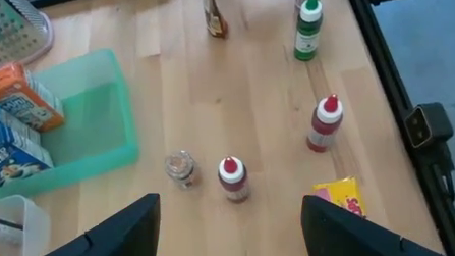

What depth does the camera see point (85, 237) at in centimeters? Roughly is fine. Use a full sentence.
The distance from the camera to point (85, 237) is 7 centimetres.
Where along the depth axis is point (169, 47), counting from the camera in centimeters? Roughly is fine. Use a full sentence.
The distance from the camera to point (169, 47) is 59 centimetres.
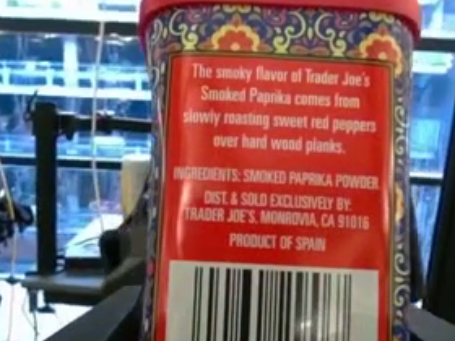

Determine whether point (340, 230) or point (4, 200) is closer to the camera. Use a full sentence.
Between point (340, 230) and point (4, 200), the one closer to the camera is point (340, 230).
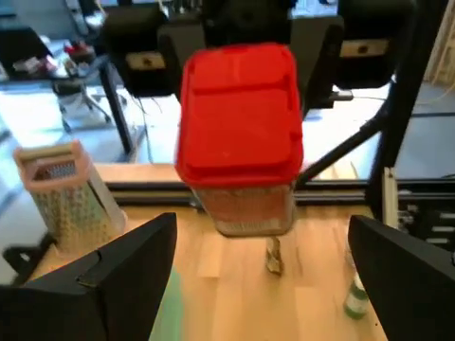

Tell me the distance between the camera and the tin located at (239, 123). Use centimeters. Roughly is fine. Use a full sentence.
Seen from the camera, the tin located at (239, 123) lies at a depth of 12 centimetres.
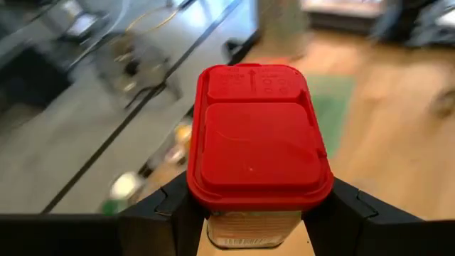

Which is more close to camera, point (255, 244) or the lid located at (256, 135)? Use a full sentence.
The nearer to the camera, of point (255, 244) and the lid located at (256, 135), is the lid located at (256, 135).
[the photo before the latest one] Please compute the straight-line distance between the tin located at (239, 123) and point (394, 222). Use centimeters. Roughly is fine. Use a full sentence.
distance from the tin located at (239, 123) to point (394, 222) is roughly 62 centimetres
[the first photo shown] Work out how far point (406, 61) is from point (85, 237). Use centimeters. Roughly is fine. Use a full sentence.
The segment joining point (406, 61) and point (85, 237) has a length of 163 centimetres.
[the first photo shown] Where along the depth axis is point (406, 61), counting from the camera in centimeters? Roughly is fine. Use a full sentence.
The estimated depth of point (406, 61) from the camera is 147 centimetres.
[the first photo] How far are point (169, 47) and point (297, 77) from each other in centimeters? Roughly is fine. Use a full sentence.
The distance from point (169, 47) to point (297, 77) is 23 centimetres.
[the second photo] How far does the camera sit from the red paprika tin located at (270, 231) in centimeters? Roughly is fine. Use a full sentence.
The camera is separated from the red paprika tin located at (270, 231) by 8 centimetres.
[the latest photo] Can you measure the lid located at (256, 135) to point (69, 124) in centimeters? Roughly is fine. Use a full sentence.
distance from the lid located at (256, 135) to point (69, 124) is roughly 251 centimetres
